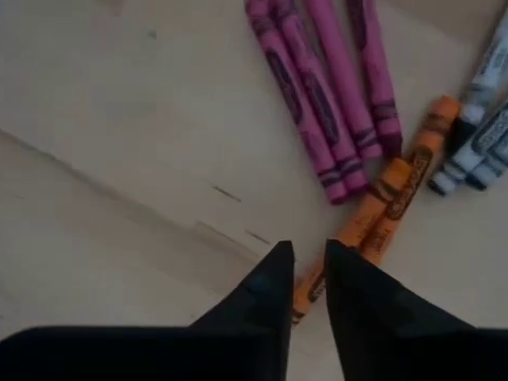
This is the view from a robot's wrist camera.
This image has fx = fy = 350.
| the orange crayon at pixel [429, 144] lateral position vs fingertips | 4.4 cm right |
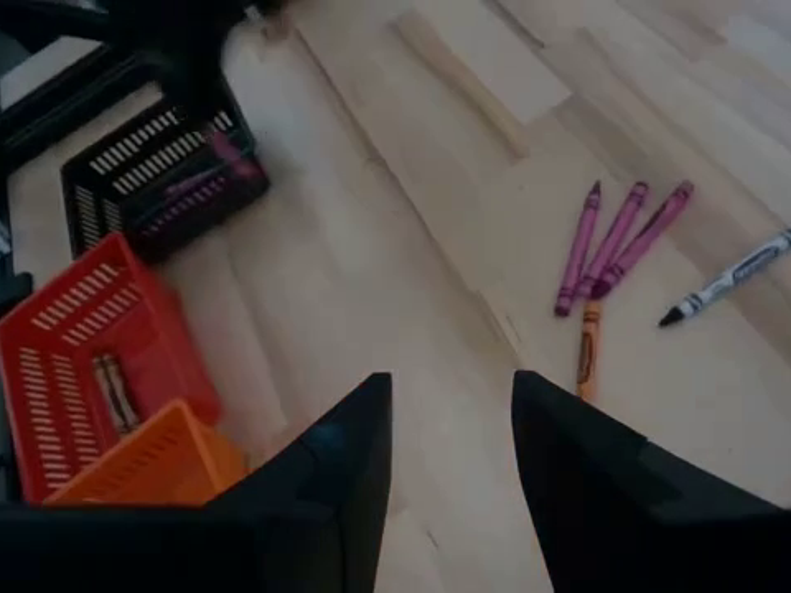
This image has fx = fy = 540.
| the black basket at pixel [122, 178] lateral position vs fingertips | 24.8 cm left |
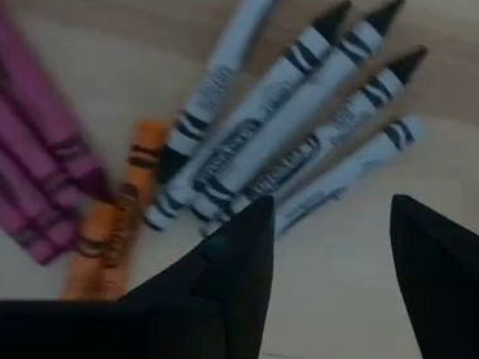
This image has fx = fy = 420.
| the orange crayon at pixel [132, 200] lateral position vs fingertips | 6.1 cm left |
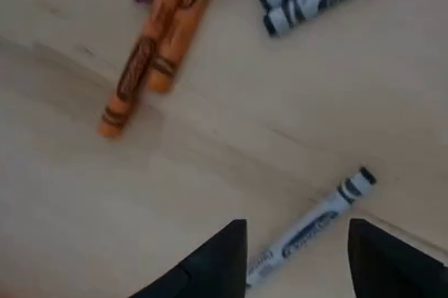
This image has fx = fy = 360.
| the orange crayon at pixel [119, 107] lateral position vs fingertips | 7.3 cm left |
